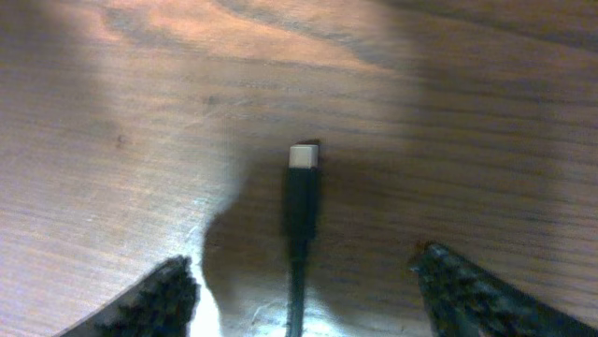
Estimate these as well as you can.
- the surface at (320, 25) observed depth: 0.098 m.
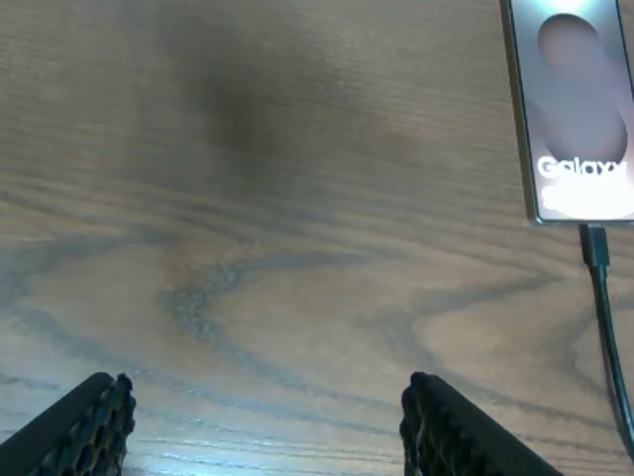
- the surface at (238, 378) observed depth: 0.253 m.
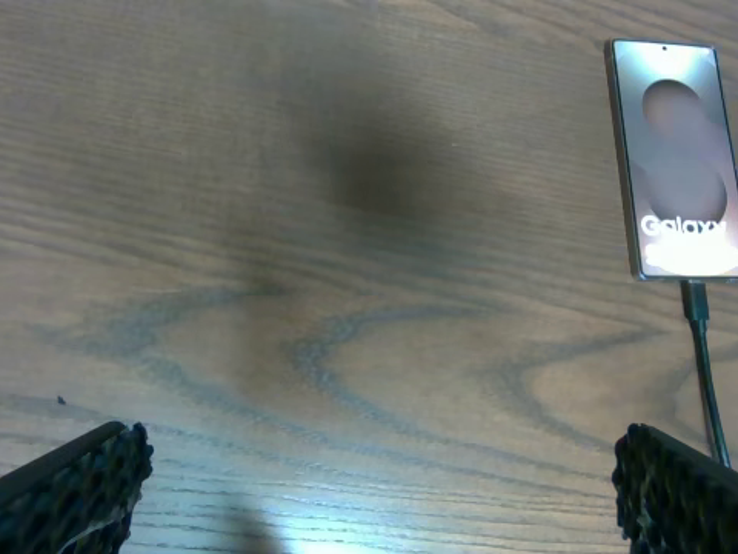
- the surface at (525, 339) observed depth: 0.275 m.
